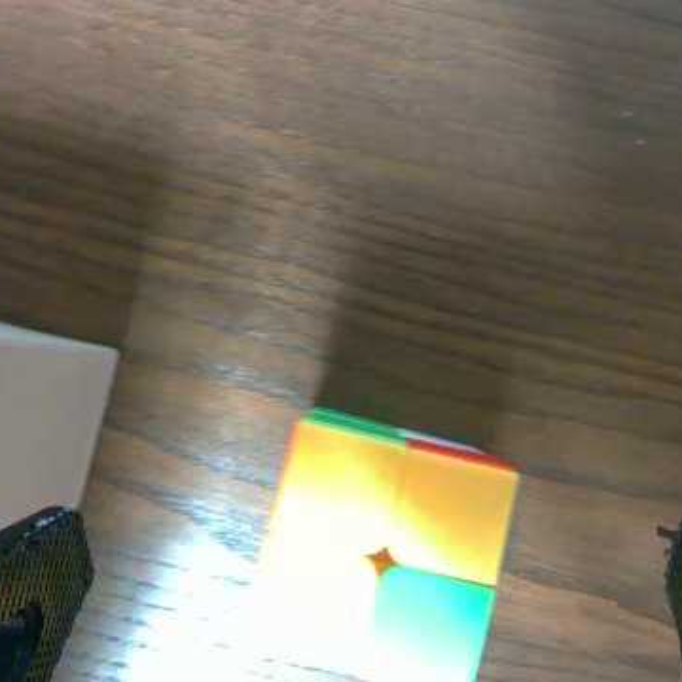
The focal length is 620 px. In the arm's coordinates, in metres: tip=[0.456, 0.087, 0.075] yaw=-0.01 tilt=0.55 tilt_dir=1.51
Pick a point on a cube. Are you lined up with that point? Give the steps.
Cube: pixel (394, 540)
Going straight down, the gripper lands at: (363, 523)
Offset right in the image ~ 0.007 m
Offset up in the image ~ -0.004 m
Image right, in the arm's axes = (cos(yaw), sin(yaw)) = (cos(-0.01), sin(-0.01)) = (1.000, -0.010)
Image up, in the arm's axes = (-sin(yaw), cos(yaw)) = (0.010, 1.000)
Move = offset right * image right + offset up * image up = 0.007 * (1.000, -0.010) + (-0.004) * (0.010, 1.000) = (0.007, -0.004) m
Target = tip + move = (0.456, 0.087) + (0.007, -0.004) = (0.463, 0.083) m
Distance to move = sqrt(0.007**2 + (-0.004)**2) = 0.008 m
Lined up (within 0.02 m)? 0.008 < 0.02, so yes
